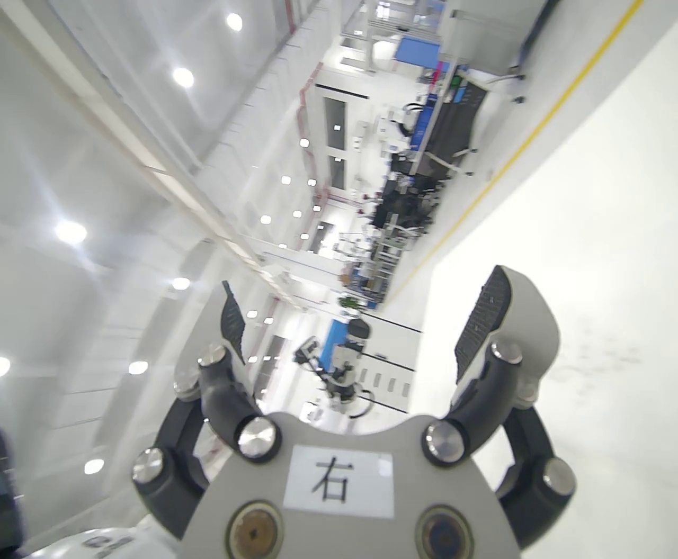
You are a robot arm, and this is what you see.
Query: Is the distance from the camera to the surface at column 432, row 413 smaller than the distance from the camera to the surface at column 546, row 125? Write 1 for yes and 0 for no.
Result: 1
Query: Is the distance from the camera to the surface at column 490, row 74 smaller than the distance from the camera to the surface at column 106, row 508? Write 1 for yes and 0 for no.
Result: 1
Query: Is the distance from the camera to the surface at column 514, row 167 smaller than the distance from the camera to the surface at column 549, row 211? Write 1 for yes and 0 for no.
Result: 0
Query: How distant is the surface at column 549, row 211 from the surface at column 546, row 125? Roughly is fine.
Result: 1.9 meters
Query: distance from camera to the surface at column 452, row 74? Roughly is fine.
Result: 2.4 meters
